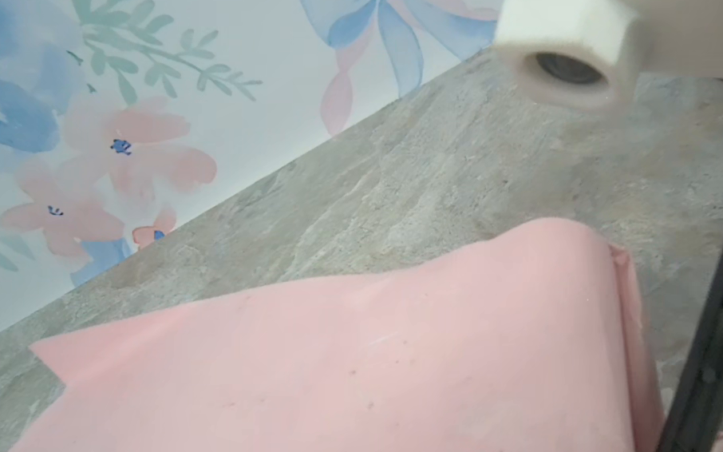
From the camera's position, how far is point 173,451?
159 millimetres

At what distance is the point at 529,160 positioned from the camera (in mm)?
319

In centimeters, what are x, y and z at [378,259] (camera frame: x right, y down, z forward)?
(1.3, 1.9, 32.1)

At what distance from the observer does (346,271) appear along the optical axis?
327mm

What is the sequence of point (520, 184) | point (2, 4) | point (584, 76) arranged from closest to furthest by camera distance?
1. point (584, 76)
2. point (520, 184)
3. point (2, 4)

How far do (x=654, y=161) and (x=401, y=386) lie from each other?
0.210 meters

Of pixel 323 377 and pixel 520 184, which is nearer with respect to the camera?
pixel 323 377

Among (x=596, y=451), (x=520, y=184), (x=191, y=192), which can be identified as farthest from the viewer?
(x=191, y=192)

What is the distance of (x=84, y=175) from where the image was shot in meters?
0.489

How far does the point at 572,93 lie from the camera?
5.47 inches

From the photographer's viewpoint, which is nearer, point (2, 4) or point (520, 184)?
point (520, 184)

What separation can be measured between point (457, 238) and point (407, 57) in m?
0.253

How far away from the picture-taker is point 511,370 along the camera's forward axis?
0.110m

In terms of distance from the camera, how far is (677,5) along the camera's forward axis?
10.8 centimetres

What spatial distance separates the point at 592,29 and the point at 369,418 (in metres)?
0.098

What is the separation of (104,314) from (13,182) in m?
0.123

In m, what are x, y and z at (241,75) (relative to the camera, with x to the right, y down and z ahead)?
(-0.085, -0.109, 0.485)

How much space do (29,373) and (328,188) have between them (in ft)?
0.721

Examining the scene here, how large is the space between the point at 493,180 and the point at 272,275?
14.8cm

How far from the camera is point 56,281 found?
512 mm

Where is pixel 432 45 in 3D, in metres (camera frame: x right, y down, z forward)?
(0.070, -0.151, 0.505)

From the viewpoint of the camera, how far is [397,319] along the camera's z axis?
0.481 feet

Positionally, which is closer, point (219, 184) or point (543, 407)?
point (543, 407)
